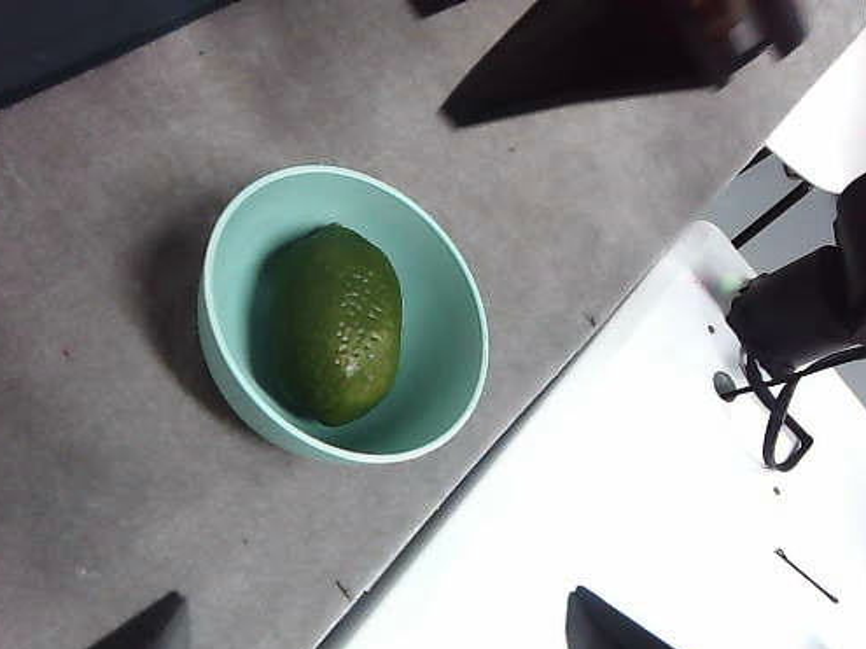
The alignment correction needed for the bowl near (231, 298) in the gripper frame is 6.3 centimetres left and 0.3 centimetres up.
